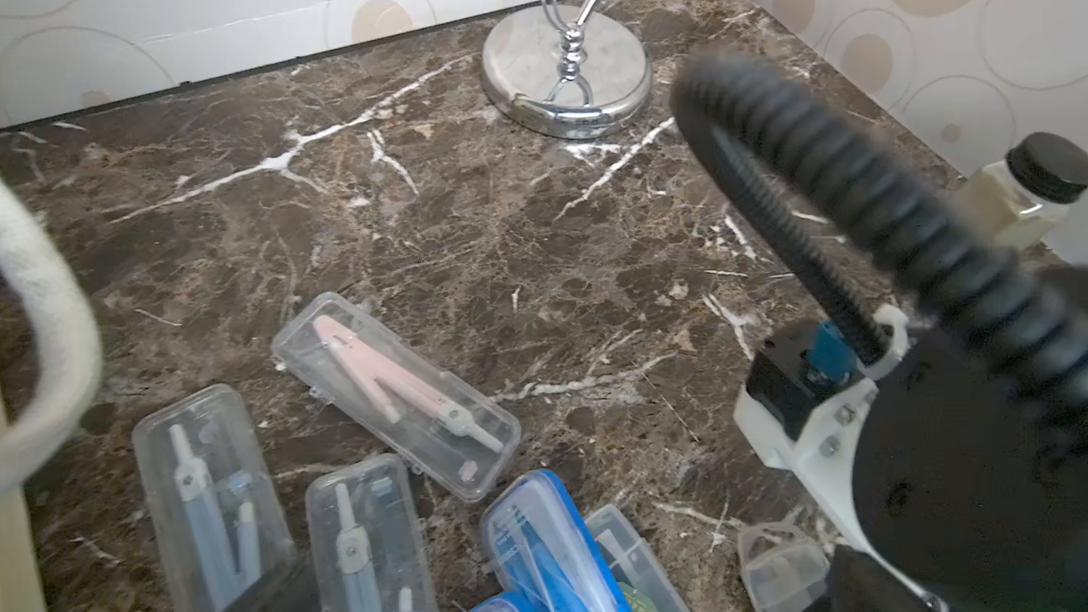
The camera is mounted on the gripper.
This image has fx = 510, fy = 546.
Q1. Of the chrome stand and the case @ (438, 422), which lies nearer to the camera?
A1. It's the case.

Q2. What's your best estimate of how long the case @ (438, 422) is?
A2. Estimated 13.9 cm.

